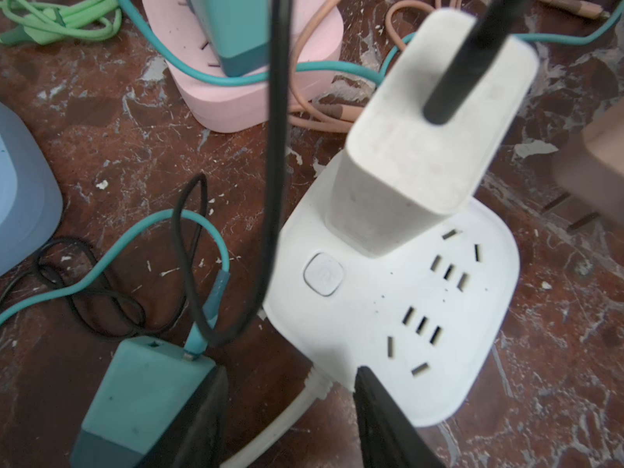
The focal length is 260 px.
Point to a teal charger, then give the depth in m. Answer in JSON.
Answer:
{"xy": [145, 397], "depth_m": 0.100}

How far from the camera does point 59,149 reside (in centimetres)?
14.5

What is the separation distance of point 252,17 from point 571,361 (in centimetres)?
21.8

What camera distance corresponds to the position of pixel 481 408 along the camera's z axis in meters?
0.137

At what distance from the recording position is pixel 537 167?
170 mm

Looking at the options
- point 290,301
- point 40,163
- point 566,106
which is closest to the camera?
point 290,301

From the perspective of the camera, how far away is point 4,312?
0.395ft

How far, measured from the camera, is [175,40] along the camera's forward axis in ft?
0.435

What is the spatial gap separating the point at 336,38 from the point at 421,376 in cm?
15.9

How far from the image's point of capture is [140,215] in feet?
0.463

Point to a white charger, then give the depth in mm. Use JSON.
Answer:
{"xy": [424, 133], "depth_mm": 66}

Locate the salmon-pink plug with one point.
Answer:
[616, 154]

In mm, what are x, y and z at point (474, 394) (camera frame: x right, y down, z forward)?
(81, 75, 138)

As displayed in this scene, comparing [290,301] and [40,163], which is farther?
[40,163]

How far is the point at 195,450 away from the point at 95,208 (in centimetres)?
13.6

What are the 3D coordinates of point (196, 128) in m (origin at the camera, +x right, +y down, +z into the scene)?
(-0.072, -0.061, 0.156)

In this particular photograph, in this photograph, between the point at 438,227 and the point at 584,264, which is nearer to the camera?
the point at 438,227

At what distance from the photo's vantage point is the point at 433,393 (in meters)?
0.108

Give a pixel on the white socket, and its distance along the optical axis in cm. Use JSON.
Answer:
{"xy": [404, 324], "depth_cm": 11.2}

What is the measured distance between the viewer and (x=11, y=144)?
11.8 cm

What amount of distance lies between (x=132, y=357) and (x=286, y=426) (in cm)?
7.1
